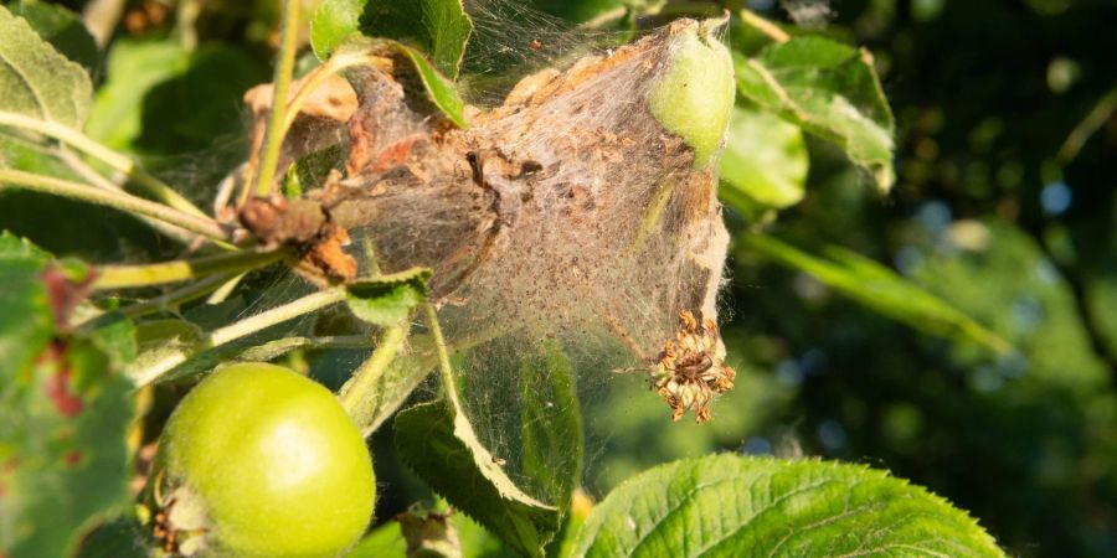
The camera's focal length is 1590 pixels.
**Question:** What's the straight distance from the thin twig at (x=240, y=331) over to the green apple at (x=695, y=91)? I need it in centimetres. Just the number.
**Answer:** 6.9

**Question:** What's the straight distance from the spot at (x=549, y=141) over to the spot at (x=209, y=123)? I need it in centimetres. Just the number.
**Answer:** 11.6

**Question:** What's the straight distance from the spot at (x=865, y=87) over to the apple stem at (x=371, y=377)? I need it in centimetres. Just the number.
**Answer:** 12.9

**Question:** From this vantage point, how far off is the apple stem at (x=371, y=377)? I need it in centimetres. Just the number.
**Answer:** 20.6

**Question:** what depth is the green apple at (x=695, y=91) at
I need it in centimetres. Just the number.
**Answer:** 21.7

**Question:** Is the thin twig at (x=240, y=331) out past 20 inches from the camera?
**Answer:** No

